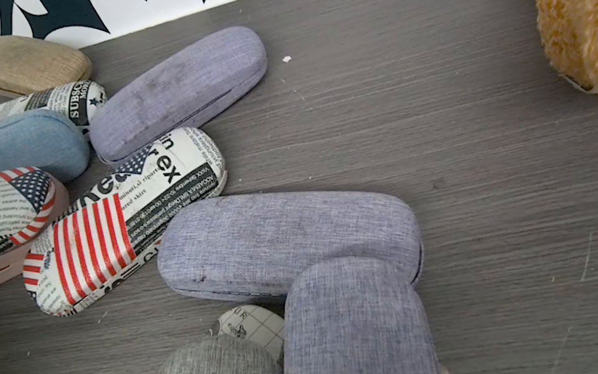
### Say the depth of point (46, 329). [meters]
0.280

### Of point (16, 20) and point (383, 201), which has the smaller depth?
point (383, 201)

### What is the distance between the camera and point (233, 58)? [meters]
0.336

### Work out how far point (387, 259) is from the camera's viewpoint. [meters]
0.214

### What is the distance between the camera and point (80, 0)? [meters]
0.474

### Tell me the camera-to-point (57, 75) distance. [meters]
0.395

